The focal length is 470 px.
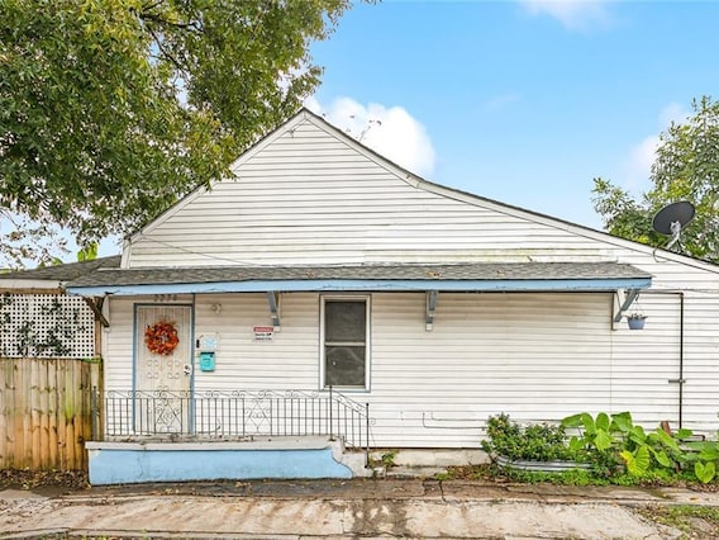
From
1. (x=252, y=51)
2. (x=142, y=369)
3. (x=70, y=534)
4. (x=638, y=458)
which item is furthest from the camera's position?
(x=252, y=51)

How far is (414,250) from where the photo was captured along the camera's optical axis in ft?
23.4

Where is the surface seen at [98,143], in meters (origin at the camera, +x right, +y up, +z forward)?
(-3.69, 1.78, 6.63)

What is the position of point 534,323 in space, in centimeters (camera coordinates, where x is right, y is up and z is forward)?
(259, -80, 686)

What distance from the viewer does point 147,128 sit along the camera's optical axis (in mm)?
6985

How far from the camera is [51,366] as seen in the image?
697 centimetres

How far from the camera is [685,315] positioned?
21.9 feet

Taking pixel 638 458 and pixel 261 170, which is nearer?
pixel 638 458

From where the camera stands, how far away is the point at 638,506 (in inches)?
206

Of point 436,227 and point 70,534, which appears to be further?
point 436,227

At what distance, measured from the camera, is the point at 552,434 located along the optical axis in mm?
6470

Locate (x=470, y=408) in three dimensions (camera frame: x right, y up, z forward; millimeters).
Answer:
(1633, -2041, 6837)

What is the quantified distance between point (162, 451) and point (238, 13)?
25.8 ft

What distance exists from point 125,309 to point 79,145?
8.16ft

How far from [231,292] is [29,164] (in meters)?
3.12

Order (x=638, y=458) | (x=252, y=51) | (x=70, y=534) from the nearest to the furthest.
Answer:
(x=70, y=534) < (x=638, y=458) < (x=252, y=51)

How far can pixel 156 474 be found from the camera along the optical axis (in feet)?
20.8

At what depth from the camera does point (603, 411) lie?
6742 mm

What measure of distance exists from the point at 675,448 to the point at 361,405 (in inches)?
166

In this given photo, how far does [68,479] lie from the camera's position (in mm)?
6624

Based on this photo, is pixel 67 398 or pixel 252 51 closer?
pixel 67 398

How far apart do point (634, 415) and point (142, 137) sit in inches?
329

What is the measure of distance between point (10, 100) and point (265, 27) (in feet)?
18.3
